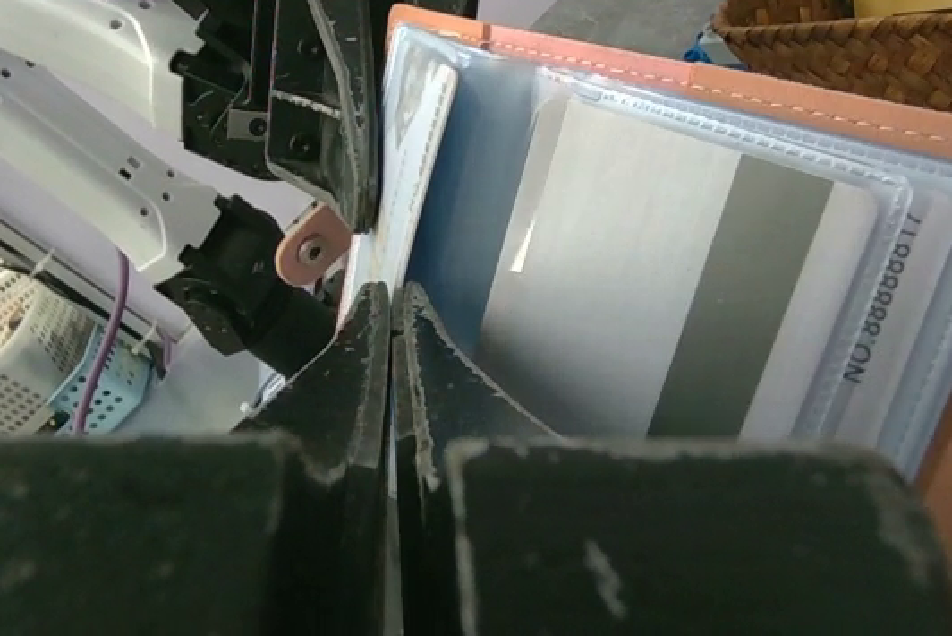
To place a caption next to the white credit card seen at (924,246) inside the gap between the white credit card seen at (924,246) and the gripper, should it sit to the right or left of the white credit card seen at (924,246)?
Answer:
left
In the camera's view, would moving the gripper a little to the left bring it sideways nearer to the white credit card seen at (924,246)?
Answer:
no
